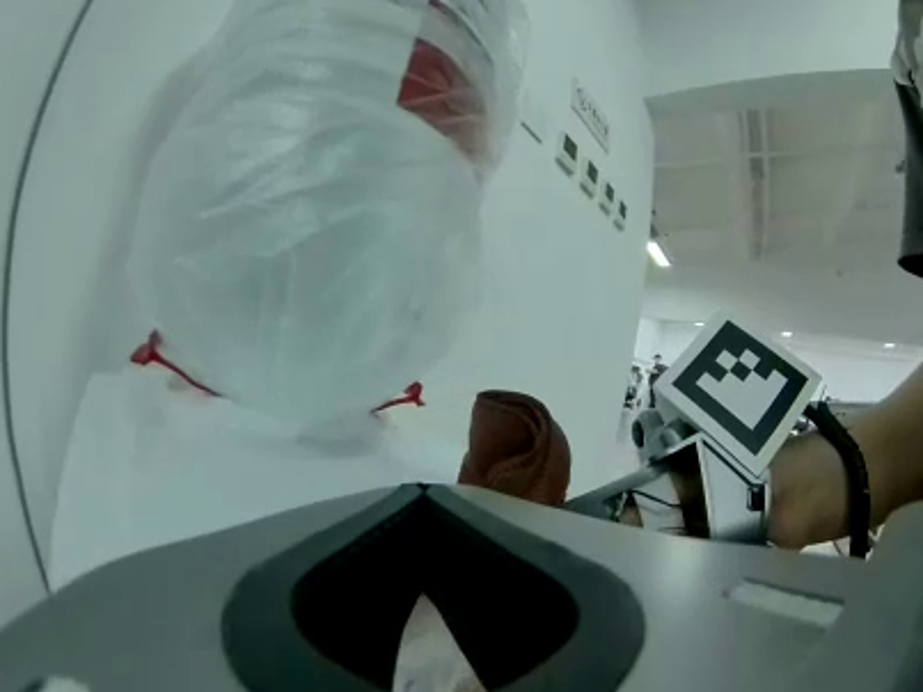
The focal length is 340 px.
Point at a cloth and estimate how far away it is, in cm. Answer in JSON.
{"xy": [539, 466], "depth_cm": 16.6}
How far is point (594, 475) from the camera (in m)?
1.164
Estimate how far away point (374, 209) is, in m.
0.175
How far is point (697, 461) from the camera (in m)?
0.125
